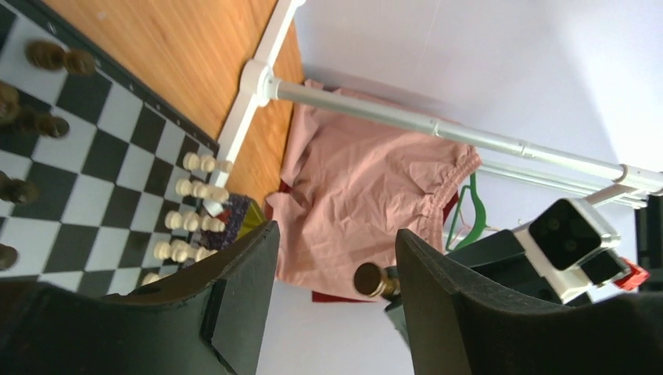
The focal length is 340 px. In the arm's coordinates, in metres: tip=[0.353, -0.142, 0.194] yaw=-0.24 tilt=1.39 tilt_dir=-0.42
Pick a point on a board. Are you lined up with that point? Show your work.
Board: at (84, 234)
Where the gripper would land if lowered straight down: (4, 167)
Gap right in the image ≈ -0.007 m (measured parallel to the ground, though from here the point appears right of the landing spot)
Gap up in the image ≈ -0.071 m
Image right, in the arm's axes = (cos(yaw), sin(yaw)) = (cos(-0.24), sin(-0.24)) = (0.971, -0.238)
Image up, in the arm's axes = (-sin(yaw), cos(yaw)) = (0.238, 0.971)
Move = gap right * image right + gap up * image up = -0.007 * (0.971, -0.238) + (-0.071) * (0.238, 0.971) = (-0.024, -0.067) m
Goal = tip + move = (0.353, -0.142) + (-0.024, -0.067) = (0.329, -0.209) m
Length of the move = sqrt((-0.024)^2 + (-0.067)^2) = 0.071 m
Lined up (within 0.02 m)? 0.071 >= 0.02, so no
